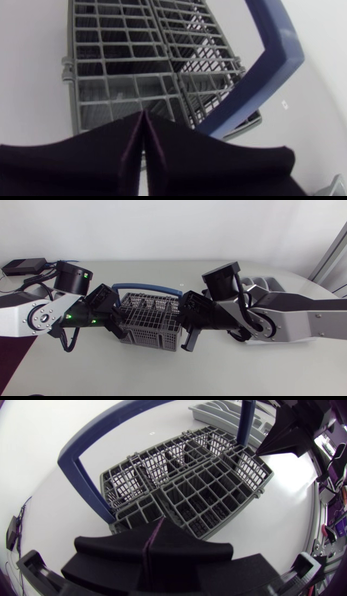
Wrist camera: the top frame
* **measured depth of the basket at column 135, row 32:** 151 mm
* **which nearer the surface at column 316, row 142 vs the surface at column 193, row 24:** The surface at column 193, row 24
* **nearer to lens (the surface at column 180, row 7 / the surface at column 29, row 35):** The surface at column 180, row 7
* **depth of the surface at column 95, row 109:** 121 mm
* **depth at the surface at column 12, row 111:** 194 mm
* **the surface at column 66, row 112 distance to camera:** 225 mm
